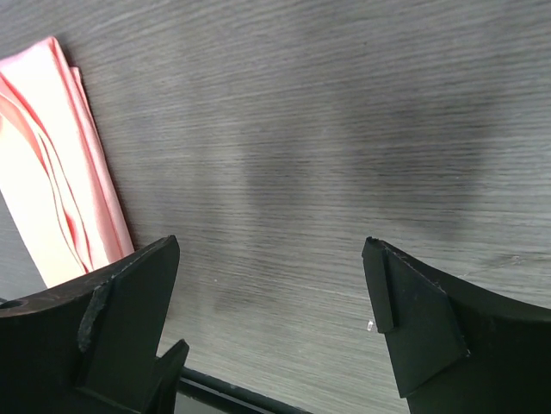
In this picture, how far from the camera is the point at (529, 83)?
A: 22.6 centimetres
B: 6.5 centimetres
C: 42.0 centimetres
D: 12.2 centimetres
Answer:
D
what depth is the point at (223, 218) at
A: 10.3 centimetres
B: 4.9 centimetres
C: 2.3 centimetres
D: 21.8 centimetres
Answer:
D
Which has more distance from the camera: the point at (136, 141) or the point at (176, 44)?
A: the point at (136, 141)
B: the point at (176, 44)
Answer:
A
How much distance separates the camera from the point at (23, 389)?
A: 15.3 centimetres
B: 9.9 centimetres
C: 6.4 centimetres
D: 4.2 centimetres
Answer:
C
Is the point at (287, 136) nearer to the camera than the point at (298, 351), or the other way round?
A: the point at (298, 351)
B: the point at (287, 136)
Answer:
B
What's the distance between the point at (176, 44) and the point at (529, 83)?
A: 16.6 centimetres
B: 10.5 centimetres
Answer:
A
